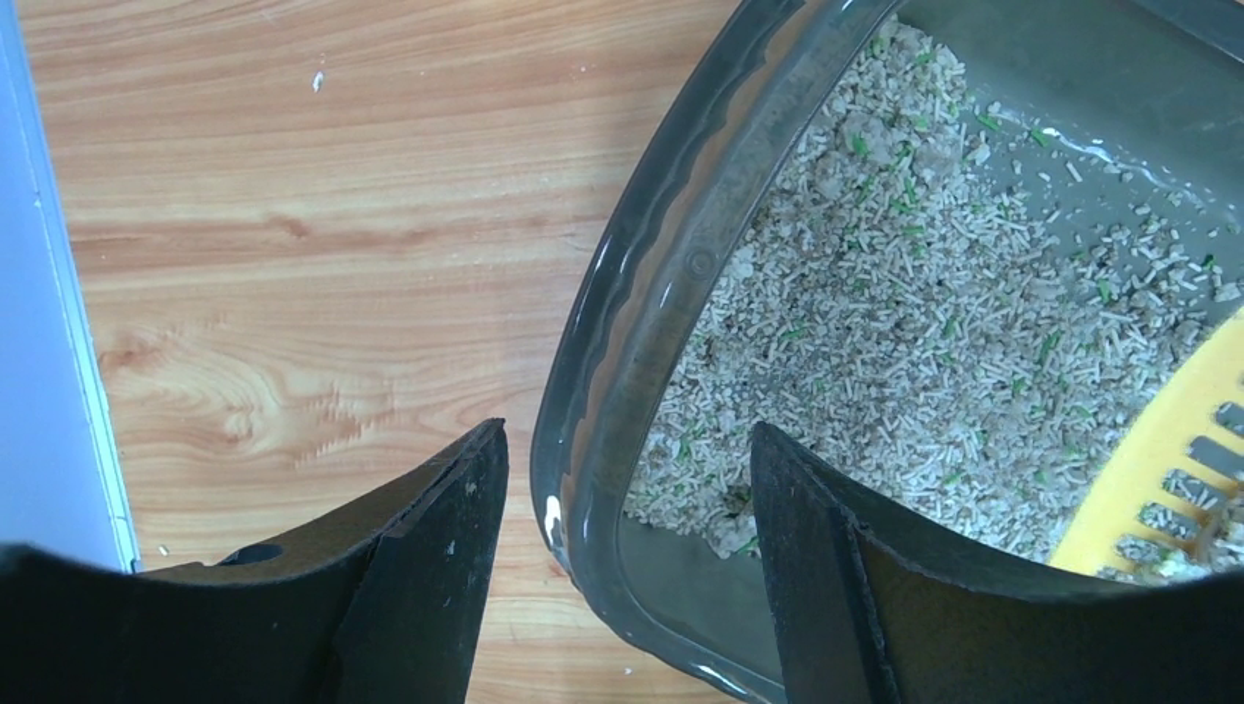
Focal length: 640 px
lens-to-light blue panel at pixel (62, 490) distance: 12.2 inches.
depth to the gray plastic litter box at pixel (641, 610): 7.0 inches.
